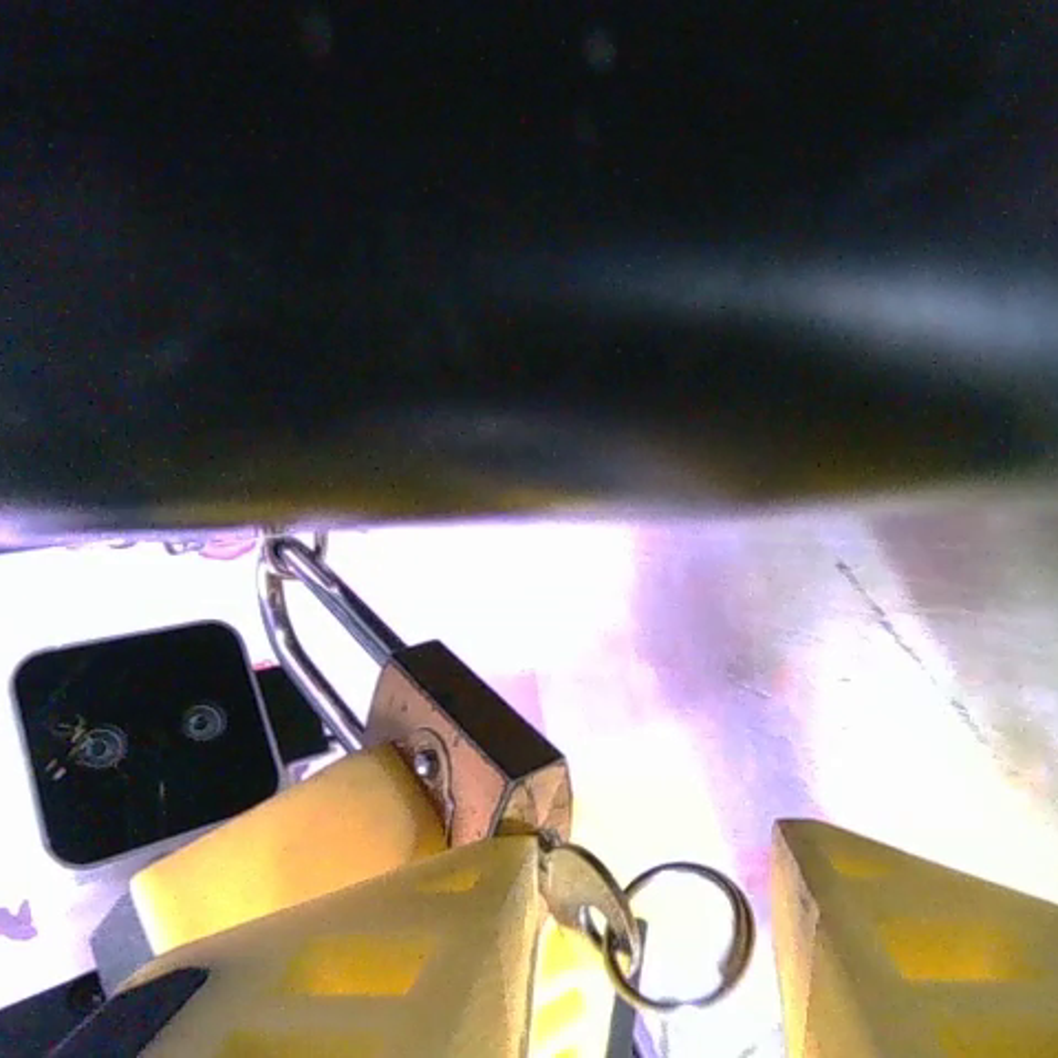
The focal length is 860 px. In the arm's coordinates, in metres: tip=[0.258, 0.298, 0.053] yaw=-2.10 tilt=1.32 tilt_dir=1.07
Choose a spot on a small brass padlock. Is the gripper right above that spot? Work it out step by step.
Small brass padlock: pixel (466, 741)
Going straight down, the gripper lands at: (996, 786)
Gap right in the picture: about -0.009 m
Gap up in the picture: about 0.015 m
Picture right, in the arm's axes = (cos(yaw), sin(yaw)) = (cos(-2.10), sin(-2.10)) = (-0.505, -0.863)
Picture up, in the arm's axes = (-sin(yaw), cos(yaw)) = (0.863, -0.505)
Move = gap right * picture right + gap up * picture up = -0.009 * (-0.505, -0.863) + 0.015 * (0.863, -0.505) = (0.017, 0.000) m
New position = tip + move = (0.258, 0.298) + (0.017, 0.000) = (0.275, 0.298) m
Length of the move = sqrt(0.017^2 + 0.000^2) = 0.017 m
Lined up (within 0.02 m)? 0.017 < 0.02, so yes
